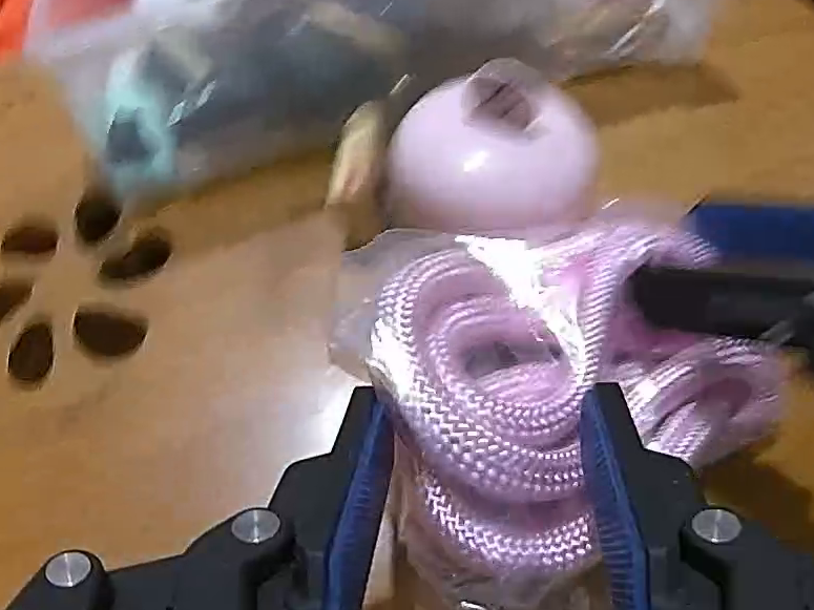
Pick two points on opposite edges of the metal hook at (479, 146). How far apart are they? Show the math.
Physical size ≈ 6.2 cm
Endpoints: (388, 143), (600, 151)
Size in the image = √((600 - 388)² + (151 - 143)²) = 212 px
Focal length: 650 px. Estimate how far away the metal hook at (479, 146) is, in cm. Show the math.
Distance = focal length × physical size / size in the image = 650 × 6.2 / 212 = 19.0 cm
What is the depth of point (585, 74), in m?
0.259
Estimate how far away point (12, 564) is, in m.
0.121
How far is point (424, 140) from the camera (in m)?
0.184
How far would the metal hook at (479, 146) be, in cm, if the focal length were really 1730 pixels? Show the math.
Distance = focal length × physical size / size in the image = 1730 × 6.2 / 212 = 50.6 cm
